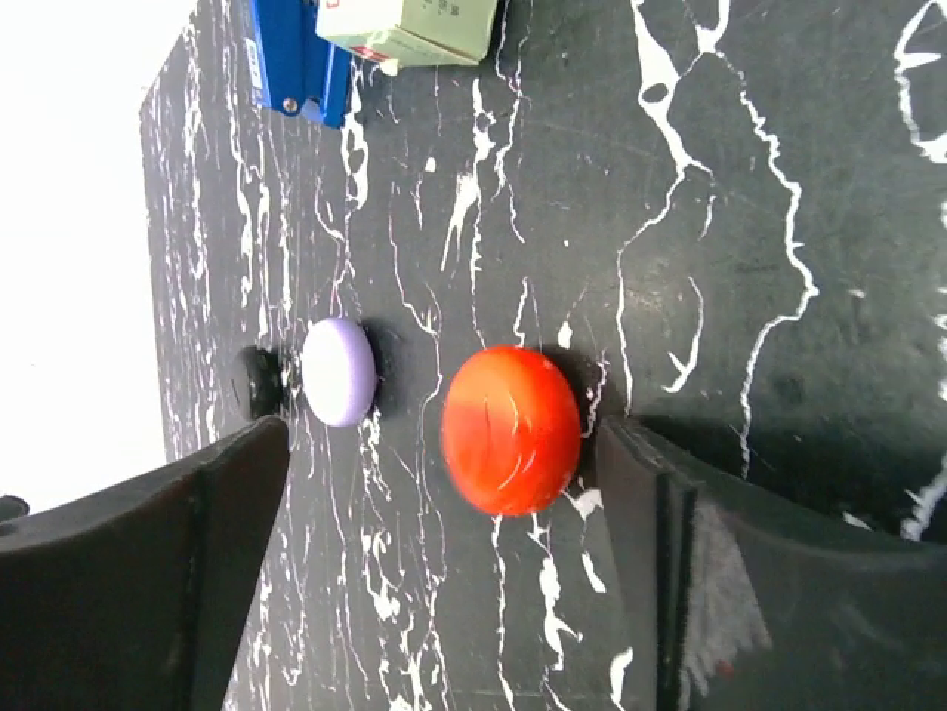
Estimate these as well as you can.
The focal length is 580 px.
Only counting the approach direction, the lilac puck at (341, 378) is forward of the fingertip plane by sixty-nine millimetres.
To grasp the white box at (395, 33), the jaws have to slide left.
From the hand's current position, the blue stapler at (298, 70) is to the left.
